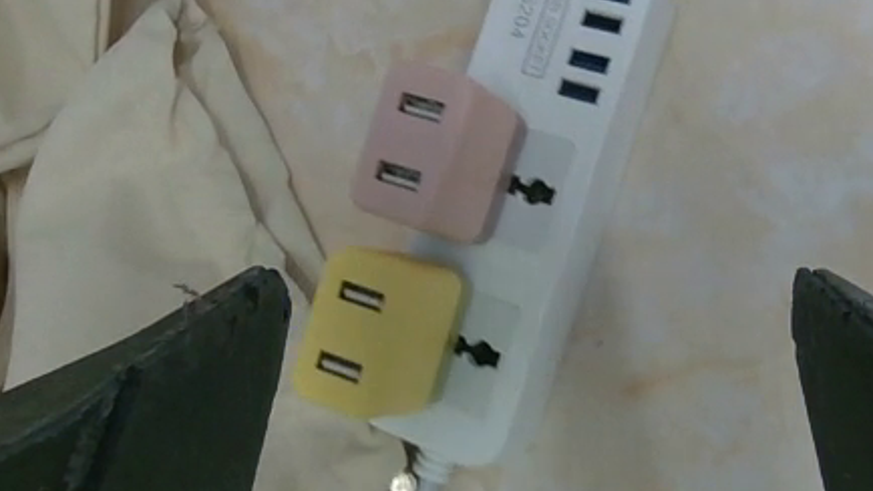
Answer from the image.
- From the camera's view, to catch the plug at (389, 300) before it topples sideways into the white power strip, put the support on its left or right side?
- right
- To crop the plug out of this picture while leaving the white power strip in, which edge, left or right, should the crop come from?
- left
